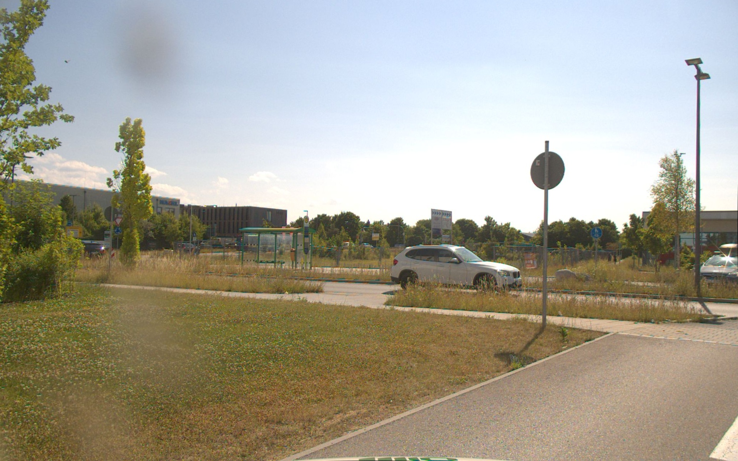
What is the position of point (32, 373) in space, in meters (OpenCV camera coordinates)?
(-3.27, 1.34, 5.93)

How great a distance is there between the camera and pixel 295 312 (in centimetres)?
1115

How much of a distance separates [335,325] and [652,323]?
625cm

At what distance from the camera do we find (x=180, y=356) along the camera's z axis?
685 centimetres

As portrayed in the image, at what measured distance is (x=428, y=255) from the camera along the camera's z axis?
2132cm

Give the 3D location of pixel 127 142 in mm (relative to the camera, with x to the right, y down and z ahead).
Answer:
(-9474, -3083, 23765)

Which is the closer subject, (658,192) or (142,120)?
(142,120)

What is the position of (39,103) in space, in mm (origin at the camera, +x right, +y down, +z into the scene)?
(-6925, -2426, 12784)

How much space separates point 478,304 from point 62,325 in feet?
30.5

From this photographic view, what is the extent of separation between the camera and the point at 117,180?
23841 mm

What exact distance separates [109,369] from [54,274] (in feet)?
25.3

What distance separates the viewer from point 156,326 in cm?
900

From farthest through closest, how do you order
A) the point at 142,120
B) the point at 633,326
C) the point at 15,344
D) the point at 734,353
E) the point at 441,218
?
the point at 441,218 > the point at 142,120 > the point at 633,326 > the point at 734,353 > the point at 15,344

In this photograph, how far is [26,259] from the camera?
12.2 m

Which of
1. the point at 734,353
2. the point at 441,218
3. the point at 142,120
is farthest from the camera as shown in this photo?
the point at 441,218

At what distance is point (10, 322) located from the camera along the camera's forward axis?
896 cm

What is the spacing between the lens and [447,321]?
10.7 meters

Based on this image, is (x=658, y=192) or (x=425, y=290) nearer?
(x=425, y=290)

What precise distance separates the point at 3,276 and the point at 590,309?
464 inches

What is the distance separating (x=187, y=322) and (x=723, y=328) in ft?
31.0

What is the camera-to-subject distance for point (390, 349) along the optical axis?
307 inches

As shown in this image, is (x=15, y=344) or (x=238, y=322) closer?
(x=15, y=344)

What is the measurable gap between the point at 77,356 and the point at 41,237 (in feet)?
33.9
